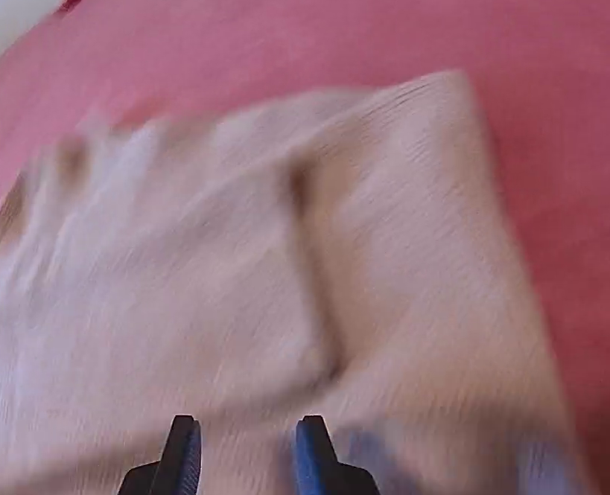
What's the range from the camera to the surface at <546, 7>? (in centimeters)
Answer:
Roughly 17.1 centimeters.
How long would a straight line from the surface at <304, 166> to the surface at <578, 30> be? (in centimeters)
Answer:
Roughly 13.9 centimeters.
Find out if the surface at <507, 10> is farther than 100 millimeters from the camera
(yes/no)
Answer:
Yes.
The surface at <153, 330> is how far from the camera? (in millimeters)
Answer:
Roughly 155 millimeters.
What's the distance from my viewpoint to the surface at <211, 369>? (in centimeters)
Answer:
Roughly 13.7 centimeters.
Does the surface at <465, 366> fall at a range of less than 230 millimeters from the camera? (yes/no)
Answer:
Yes.
